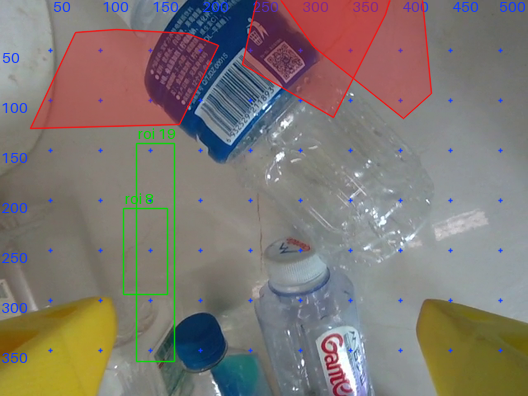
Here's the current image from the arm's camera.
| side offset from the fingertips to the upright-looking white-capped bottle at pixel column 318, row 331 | Right by 0.025 m |
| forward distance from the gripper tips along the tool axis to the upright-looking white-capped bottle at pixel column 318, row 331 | 0.041 m |
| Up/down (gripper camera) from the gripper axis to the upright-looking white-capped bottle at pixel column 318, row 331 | Down |
